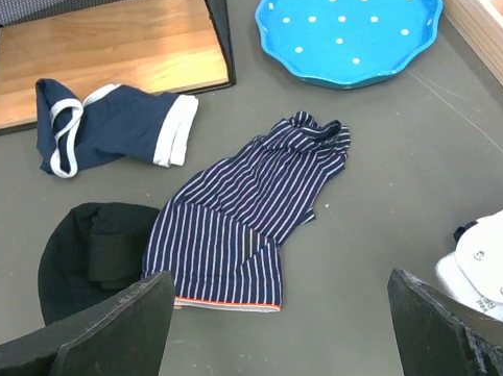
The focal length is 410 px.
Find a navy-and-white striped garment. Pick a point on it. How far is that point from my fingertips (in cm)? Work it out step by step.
Where the fingertips would meet: pixel (279, 281), depth ≈ 14.9 cm
Navy-and-white striped garment: pixel (219, 233), depth ≈ 36.4 cm
Ahead = object depth - fingertip depth = 36.4 - 14.9 = 21.5 cm
Right of the fingertips ≈ -5.2 cm
Down from the fingertips ≈ -1.5 cm
Distance = √(ahead² + right² + down²) = √(21.5² + (-5.2)² + (-1.5)²) = 22.2 cm
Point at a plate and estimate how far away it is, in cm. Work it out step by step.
Pixel: (344, 34)
Edge pixels: (260, 33), (436, 33)
Size in pixels = 436 - 260 = 176 px
Real size ≈ 18.4 cm
Distance = focal length · real size / size in pixels = 410 · 18.4 / 176 = 42.9 cm
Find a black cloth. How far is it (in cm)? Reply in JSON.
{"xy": [91, 258], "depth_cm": 32.9}
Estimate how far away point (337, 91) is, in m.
0.430
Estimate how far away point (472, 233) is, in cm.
19.0
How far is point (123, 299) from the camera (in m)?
0.112
